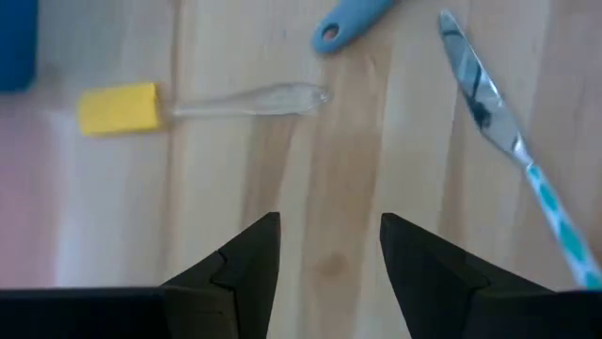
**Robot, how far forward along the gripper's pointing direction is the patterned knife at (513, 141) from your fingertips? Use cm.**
9.0

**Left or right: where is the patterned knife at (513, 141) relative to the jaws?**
right

